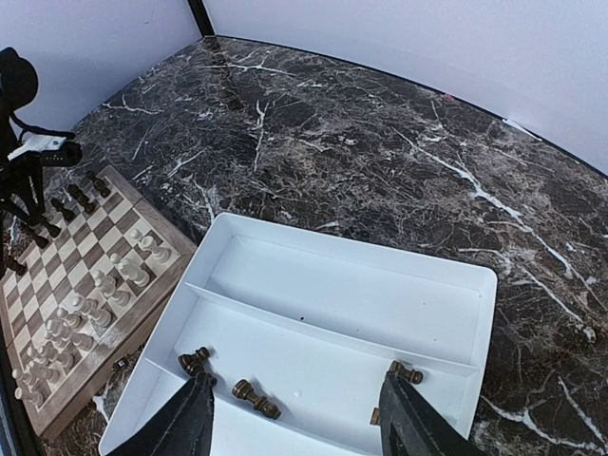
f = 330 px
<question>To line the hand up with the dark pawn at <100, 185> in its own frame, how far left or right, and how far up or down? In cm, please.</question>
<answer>Shift 29 centimetres left and 4 centimetres down.</answer>
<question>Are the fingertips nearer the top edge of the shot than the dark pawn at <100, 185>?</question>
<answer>No.</answer>
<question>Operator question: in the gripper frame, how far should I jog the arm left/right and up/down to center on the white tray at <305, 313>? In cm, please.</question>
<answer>Right: 1 centimetre; down: 10 centimetres.</answer>
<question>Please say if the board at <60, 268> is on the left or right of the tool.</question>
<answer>Left.</answer>
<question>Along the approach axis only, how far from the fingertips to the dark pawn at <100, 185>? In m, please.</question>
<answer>0.34 metres.</answer>
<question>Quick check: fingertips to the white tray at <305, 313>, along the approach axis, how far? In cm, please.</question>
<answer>16 centimetres.</answer>
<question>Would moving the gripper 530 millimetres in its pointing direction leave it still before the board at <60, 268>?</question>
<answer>No.</answer>
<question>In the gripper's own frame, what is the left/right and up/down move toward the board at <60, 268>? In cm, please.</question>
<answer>The gripper should go 31 centimetres left and 11 centimetres down.</answer>
